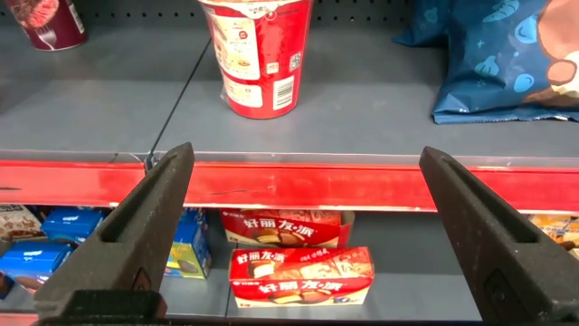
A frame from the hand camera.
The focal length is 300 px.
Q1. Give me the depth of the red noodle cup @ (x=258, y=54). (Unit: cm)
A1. It's roughly 23.0 centimetres from the lens.

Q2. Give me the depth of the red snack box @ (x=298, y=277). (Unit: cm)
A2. It's roughly 46.5 centimetres from the lens.

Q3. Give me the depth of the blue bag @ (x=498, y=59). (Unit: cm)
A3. It's roughly 24.5 centimetres from the lens.

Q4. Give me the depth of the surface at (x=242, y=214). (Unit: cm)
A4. It's roughly 54.0 centimetres from the lens.

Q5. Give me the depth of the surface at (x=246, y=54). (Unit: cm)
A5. It's roughly 23.1 centimetres from the lens.

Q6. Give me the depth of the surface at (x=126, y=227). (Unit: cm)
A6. It's roughly 8.1 centimetres from the lens.

